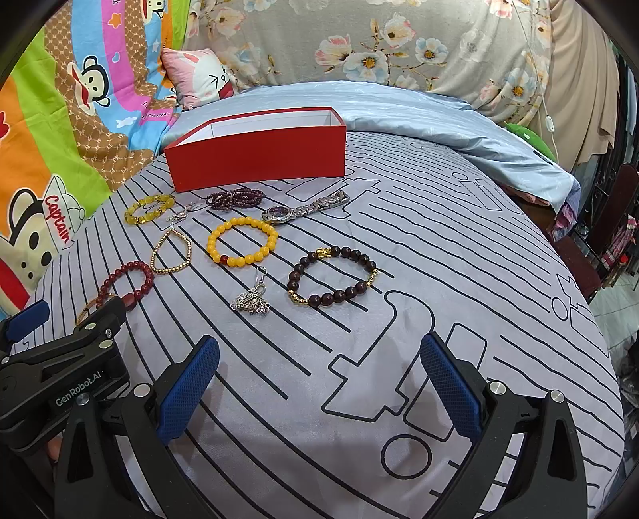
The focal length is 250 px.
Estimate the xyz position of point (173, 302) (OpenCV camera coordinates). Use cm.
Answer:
(-10.9, 2.5, 15.9)

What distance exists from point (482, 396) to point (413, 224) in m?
0.182

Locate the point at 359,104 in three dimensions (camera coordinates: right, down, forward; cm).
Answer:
(10.8, -46.6, 58.8)

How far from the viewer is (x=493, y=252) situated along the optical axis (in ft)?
0.627

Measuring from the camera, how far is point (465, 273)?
6.85 inches

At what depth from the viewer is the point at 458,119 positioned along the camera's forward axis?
636mm

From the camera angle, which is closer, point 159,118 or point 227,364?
point 227,364

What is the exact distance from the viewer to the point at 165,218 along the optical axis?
24.0cm

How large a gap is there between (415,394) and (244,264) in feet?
0.486

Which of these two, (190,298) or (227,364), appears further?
(190,298)

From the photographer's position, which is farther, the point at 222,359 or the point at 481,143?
the point at 481,143

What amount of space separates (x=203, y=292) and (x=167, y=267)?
0.055 metres

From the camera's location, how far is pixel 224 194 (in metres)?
0.240

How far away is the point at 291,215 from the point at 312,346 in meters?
0.129

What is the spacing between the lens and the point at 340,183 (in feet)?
0.910

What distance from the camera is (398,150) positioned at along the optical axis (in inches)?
14.65

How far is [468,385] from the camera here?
0.067 metres
